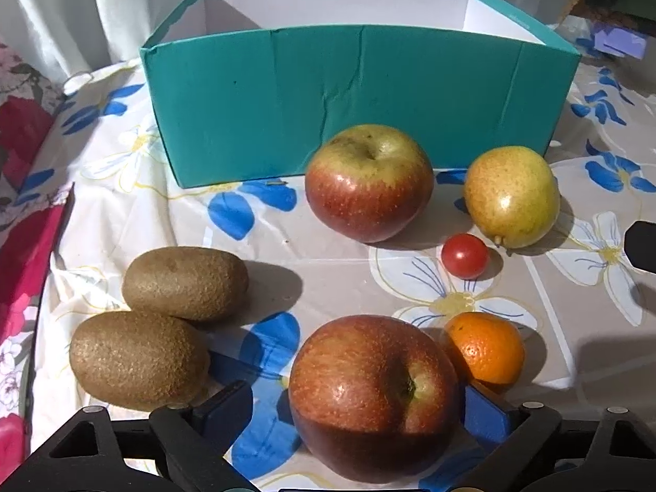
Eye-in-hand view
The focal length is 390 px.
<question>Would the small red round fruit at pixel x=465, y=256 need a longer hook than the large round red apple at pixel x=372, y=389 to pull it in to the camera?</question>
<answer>yes</answer>
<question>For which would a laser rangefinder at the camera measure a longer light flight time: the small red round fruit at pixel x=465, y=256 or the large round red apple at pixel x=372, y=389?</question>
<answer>the small red round fruit</answer>
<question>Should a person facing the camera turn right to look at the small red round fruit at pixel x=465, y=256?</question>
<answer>no</answer>
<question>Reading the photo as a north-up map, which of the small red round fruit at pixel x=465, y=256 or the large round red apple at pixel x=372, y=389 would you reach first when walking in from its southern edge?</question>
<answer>the large round red apple</answer>
